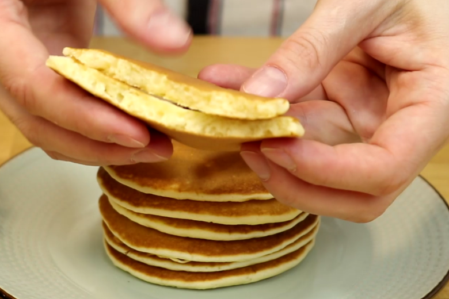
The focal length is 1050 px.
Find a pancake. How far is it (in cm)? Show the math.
Pixel: (175, 114)
Edges: (46, 64), (301, 135)
Size in the image = √((301 - 46)² + (135 - 64)²) = 265 px
Real size ≈ 11.3 cm
Distance = focal length · real size / size in the image = 1050 · 11.3 / 265 = 44.8 cm
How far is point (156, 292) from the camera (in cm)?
53.6
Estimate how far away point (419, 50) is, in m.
0.492
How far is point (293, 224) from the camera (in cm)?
54.4
